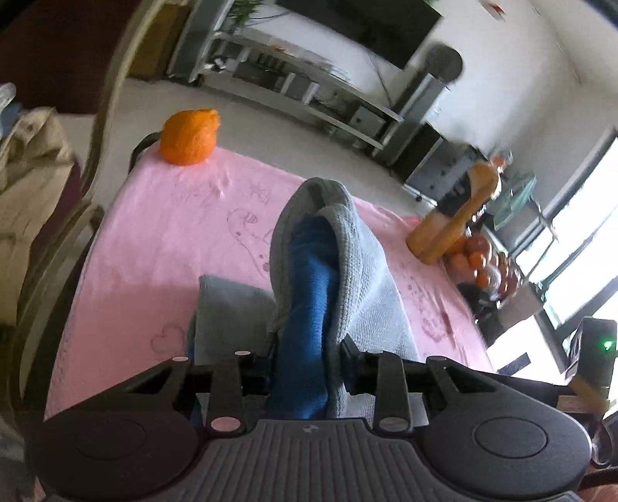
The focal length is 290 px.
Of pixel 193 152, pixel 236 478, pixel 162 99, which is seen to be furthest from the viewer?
pixel 162 99

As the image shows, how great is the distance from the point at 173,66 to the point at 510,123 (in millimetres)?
3218

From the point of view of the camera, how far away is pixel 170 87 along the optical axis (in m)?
1.56

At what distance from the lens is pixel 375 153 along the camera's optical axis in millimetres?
2323

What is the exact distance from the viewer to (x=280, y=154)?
157.3cm

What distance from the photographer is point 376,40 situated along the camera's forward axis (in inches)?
65.80

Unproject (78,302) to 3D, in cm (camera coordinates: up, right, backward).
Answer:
(-2.8, -22.1, -20.5)

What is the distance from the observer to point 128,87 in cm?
130.9

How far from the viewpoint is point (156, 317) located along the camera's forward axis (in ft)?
0.81

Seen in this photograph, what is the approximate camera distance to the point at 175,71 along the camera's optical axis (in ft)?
5.16

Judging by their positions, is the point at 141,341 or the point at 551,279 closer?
the point at 141,341

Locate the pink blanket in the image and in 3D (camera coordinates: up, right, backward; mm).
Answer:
(162, 247), at (29, -173, -300)

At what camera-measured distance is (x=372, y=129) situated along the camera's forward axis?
2168 mm

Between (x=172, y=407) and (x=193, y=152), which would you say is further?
(x=193, y=152)

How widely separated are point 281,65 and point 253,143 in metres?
0.89

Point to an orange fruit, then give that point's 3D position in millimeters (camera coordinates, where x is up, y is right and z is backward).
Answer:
(189,133), at (207, -183, -366)

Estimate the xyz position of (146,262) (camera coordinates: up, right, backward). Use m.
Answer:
(0.011, -0.180, -0.277)

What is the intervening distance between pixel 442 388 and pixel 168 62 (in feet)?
7.86

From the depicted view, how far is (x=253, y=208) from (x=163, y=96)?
166.7cm
